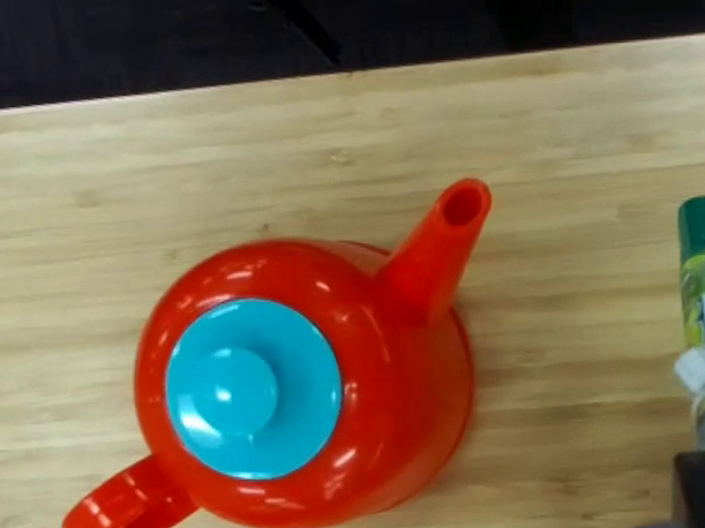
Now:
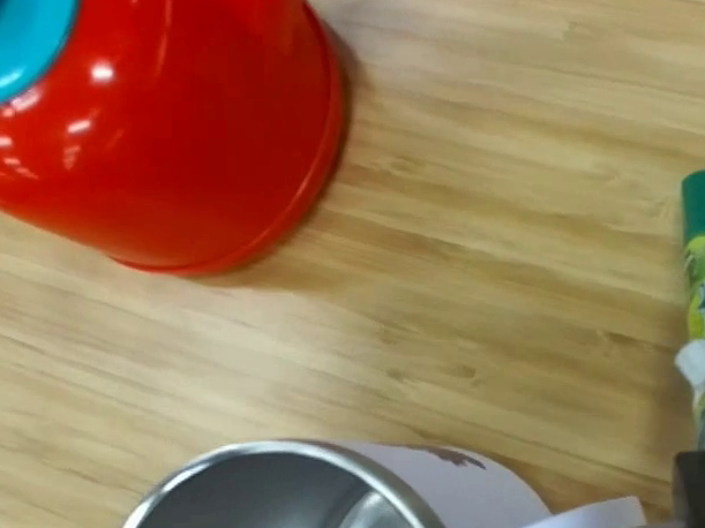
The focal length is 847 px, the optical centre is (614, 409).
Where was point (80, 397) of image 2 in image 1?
out of view
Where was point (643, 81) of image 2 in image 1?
hidden
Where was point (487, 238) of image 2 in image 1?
[619, 389]
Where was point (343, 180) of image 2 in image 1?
[482, 385]
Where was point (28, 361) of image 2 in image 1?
out of view
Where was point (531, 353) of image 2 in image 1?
hidden
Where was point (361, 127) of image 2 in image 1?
[482, 338]
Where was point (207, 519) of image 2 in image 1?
out of view
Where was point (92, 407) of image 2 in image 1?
out of view
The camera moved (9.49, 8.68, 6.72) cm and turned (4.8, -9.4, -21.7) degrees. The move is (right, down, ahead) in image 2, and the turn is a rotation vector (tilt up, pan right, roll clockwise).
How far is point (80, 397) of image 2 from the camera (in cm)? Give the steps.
Match in image 1: out of view, so can't triangulate
Estimated depth ≈ 30.0 cm
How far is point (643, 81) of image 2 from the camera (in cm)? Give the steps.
Match in image 1: hidden, so can't triangulate
Estimated depth ≈ 26.4 cm
